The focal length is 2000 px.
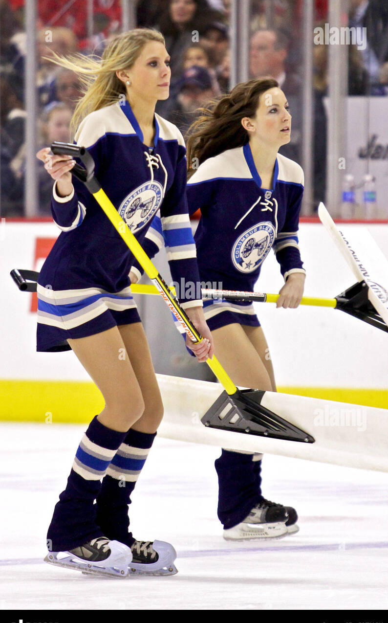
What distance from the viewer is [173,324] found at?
1086cm

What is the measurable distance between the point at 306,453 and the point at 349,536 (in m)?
0.44

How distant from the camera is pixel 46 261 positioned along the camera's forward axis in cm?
459

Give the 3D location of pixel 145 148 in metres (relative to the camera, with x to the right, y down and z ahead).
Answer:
(-0.11, -0.37, 4.52)

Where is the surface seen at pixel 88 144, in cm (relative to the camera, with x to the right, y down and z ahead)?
(-23, -36, 437)

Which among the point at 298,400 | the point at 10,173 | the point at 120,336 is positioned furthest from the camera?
the point at 10,173

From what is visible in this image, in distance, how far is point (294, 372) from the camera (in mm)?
9616

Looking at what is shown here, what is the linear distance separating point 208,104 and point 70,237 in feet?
5.73

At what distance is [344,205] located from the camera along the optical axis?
11.0 metres

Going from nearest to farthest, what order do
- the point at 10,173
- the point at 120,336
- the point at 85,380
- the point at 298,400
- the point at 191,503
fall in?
the point at 120,336, the point at 298,400, the point at 191,503, the point at 85,380, the point at 10,173

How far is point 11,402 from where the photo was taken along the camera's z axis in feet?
33.1

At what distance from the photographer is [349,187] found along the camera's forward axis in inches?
445

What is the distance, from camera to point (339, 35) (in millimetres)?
11110

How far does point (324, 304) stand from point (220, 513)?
85cm

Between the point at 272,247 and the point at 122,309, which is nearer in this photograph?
the point at 122,309

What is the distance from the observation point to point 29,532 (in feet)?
18.3

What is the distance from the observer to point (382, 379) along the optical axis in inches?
372

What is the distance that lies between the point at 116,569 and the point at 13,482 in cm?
267

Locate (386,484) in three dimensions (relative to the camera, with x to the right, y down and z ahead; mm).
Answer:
(700, 629, 7284)

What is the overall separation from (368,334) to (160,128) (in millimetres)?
4874

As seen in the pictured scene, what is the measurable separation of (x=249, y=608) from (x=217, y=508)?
1761 millimetres

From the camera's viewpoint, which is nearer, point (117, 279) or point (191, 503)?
point (117, 279)

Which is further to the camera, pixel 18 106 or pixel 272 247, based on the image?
pixel 18 106
